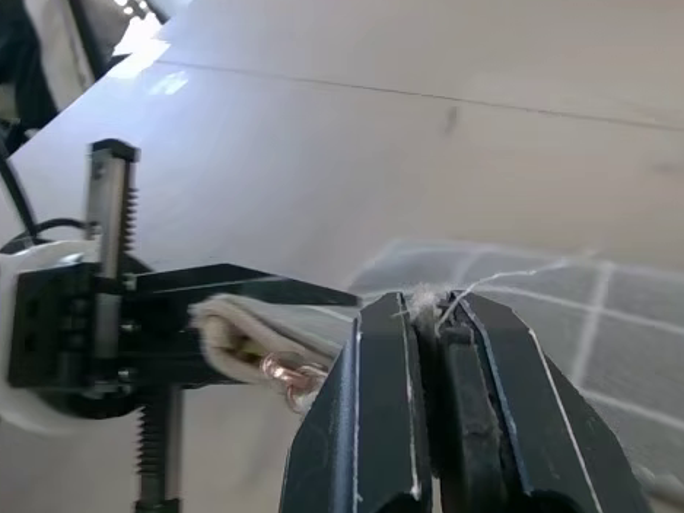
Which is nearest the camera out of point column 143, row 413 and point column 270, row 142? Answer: point column 143, row 413
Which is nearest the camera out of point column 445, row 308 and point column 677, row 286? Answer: point column 445, row 308
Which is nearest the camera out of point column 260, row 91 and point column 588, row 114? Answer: point column 588, row 114
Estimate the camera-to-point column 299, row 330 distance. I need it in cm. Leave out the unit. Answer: 12.0
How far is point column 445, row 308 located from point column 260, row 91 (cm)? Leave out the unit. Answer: 42.9
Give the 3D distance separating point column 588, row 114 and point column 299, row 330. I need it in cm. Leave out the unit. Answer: 23.4
